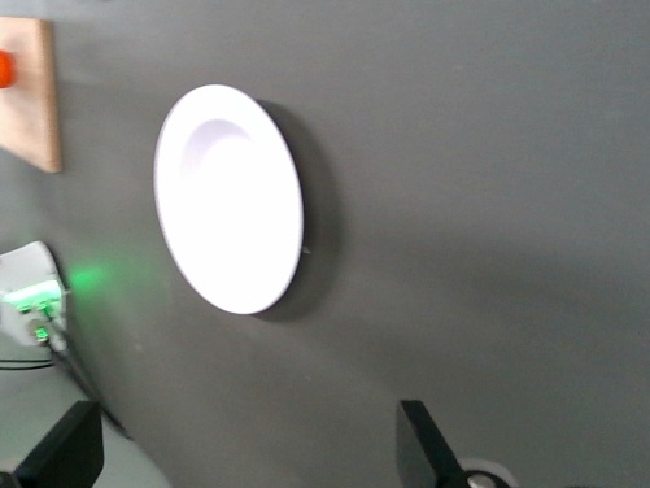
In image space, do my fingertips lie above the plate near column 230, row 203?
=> no
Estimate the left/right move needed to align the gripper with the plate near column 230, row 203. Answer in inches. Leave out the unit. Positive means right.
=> -1.1
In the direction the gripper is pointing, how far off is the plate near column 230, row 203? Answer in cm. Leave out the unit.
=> 34.9
